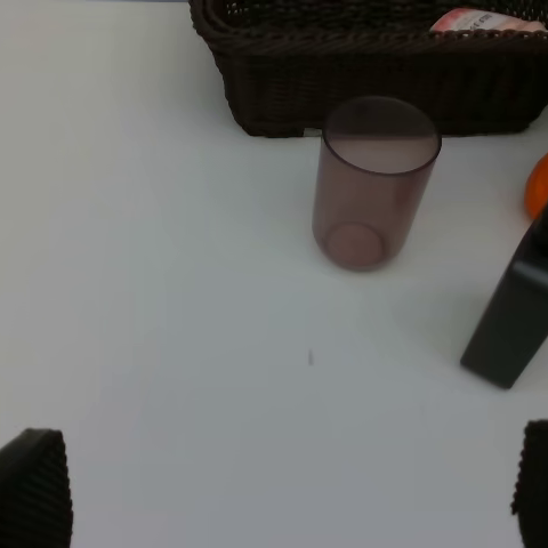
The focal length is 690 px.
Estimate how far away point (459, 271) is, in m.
0.466
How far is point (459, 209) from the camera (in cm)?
50.0
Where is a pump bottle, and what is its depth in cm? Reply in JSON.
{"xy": [541, 287], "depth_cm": 33.8}
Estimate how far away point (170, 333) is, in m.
0.423
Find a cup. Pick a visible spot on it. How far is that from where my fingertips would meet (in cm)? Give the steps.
Where the fingertips would meet: at (293, 445), depth ≈ 12.4 cm
Cup: at (373, 184), depth ≈ 38.6 cm
Forward = object depth − fingertip depth = 38.6 − 12.4 = 26.2 cm
Right of the fingertips ≈ 5.2 cm
Down from the fingertips ≈ -8.2 cm
Total distance = √(forward² + right² + down²) = √(26.2² + 5.2² + (-8.2)²) = 27.9 cm
